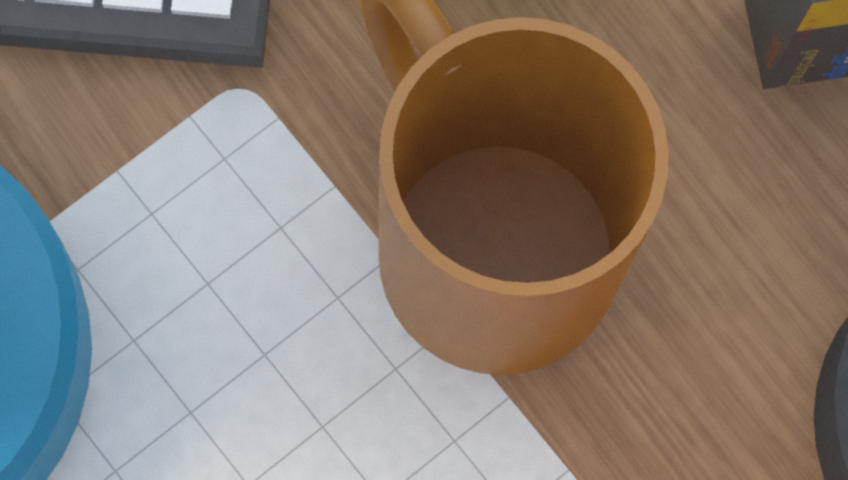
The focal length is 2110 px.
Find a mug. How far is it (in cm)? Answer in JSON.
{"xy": [508, 182], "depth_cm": 58.4}
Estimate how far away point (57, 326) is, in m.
0.540
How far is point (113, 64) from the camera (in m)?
0.594
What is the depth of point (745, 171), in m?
0.591
